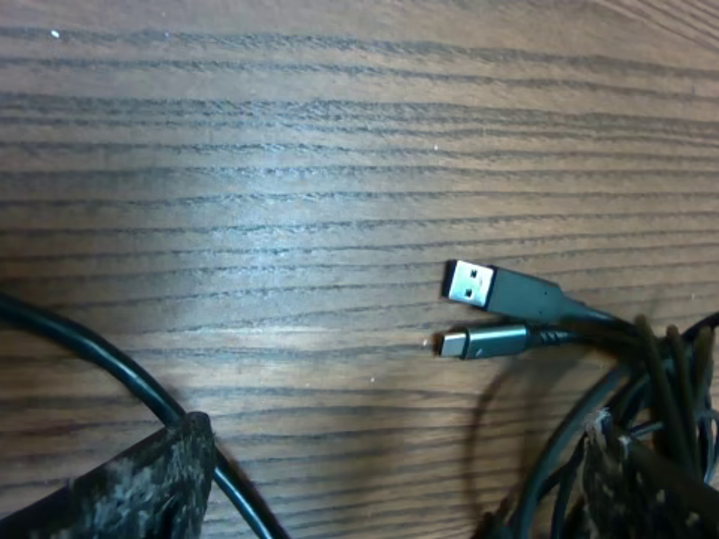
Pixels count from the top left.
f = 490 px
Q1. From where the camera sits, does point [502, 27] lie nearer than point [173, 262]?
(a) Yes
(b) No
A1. (b) No

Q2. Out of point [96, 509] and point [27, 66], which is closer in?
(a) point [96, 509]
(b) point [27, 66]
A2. (a) point [96, 509]

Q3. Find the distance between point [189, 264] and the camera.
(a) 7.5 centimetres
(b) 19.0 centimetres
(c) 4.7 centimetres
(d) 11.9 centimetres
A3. (d) 11.9 centimetres

